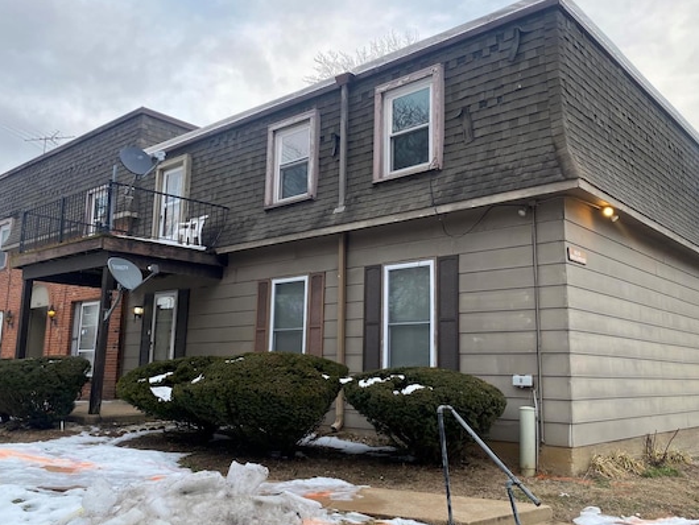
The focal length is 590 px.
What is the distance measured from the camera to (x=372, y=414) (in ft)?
19.5

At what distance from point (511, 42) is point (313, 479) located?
5527 millimetres

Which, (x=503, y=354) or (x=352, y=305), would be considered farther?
(x=352, y=305)

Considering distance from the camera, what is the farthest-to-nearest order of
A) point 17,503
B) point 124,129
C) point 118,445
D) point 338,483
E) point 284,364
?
point 124,129, point 118,445, point 284,364, point 338,483, point 17,503

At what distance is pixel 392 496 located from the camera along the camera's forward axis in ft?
15.4

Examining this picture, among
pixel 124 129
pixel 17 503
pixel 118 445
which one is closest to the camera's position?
pixel 17 503

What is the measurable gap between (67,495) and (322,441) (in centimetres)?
352

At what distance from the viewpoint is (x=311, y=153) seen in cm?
917

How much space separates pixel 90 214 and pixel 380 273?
884cm

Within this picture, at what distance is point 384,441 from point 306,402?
1887mm

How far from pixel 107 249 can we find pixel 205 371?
11.0 ft

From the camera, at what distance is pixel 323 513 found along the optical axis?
3945mm

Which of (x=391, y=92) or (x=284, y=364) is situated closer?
(x=284, y=364)

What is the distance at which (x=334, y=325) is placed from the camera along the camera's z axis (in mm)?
8404

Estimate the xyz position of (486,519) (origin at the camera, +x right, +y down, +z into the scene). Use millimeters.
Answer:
(928, 1741, 3935)

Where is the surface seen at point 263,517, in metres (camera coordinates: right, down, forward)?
(-0.52, 1.54, 3.57)

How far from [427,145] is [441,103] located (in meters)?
0.57

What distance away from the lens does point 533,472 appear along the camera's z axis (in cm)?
587

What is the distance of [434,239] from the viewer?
24.5ft

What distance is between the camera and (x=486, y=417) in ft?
18.8

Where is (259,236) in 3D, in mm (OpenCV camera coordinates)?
(-1439, -411, 9481)

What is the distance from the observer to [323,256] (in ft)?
28.8
